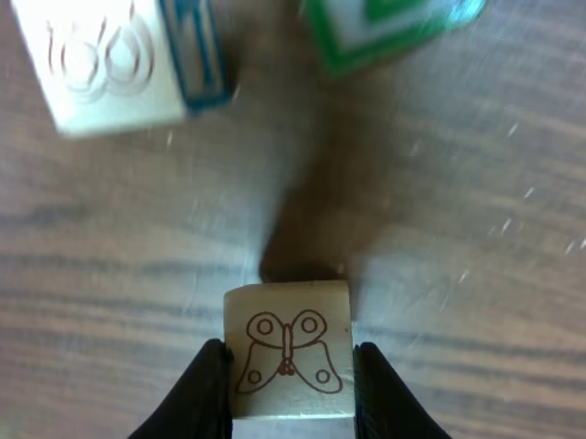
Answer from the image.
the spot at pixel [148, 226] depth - 127 millimetres
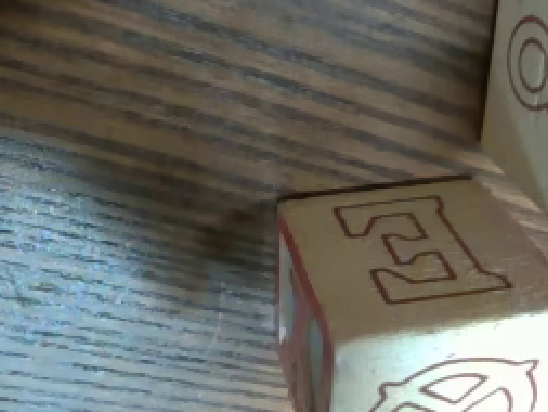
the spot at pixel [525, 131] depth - 89 millimetres
